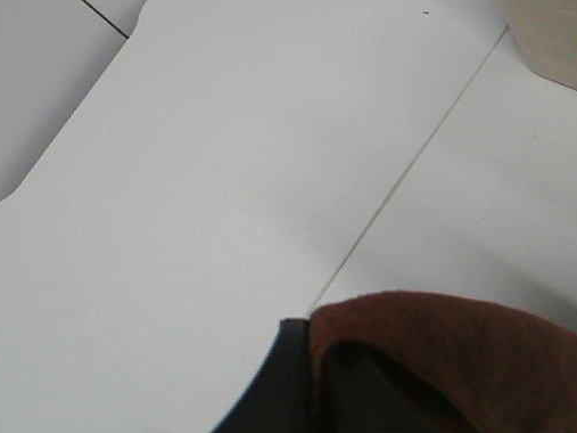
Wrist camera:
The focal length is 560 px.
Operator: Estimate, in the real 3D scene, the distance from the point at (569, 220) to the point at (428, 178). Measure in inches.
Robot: About 5.1 inches
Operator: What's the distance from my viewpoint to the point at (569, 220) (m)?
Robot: About 0.442 meters
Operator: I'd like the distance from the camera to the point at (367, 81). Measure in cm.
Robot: About 60.9 centimeters
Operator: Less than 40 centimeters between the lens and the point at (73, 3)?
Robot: No
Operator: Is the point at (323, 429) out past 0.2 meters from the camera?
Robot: No
